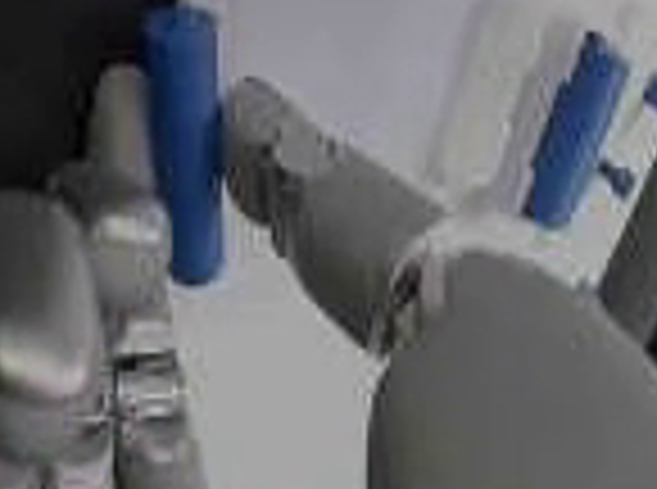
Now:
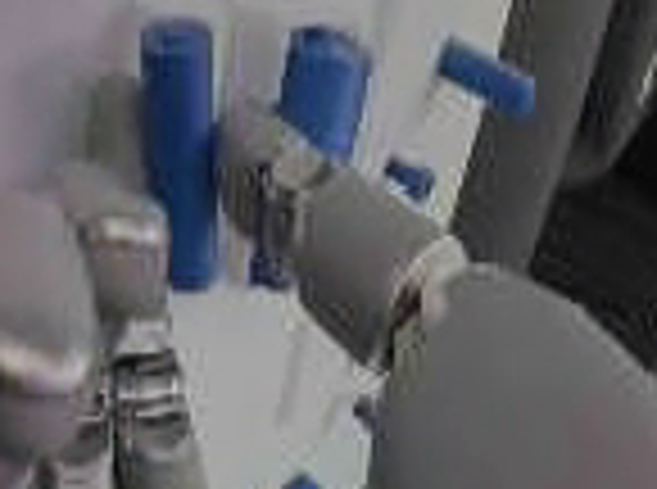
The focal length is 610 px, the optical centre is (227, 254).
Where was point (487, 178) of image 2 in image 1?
[645, 219]
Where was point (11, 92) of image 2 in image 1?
[419, 20]
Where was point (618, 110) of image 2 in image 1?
out of view
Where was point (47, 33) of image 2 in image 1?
out of view
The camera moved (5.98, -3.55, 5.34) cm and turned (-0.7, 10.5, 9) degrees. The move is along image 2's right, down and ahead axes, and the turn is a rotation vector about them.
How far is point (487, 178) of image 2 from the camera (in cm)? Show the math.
In image 1: (645, 219)
Lens distortion: too large to triangulate
Depth by eye ≈ 41.4 cm
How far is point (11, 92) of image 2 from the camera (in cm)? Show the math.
In image 1: (419, 20)
Lens distortion: too large to triangulate
Depth by eye ≈ 12.0 cm
